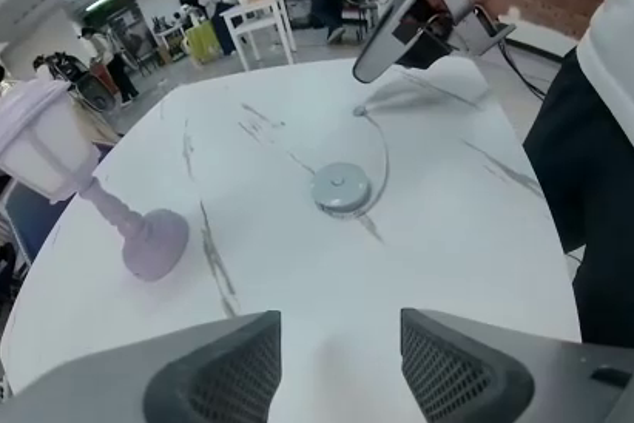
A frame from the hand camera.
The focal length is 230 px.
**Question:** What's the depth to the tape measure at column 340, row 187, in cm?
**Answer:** 21.2

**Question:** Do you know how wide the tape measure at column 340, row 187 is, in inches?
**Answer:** 2.2

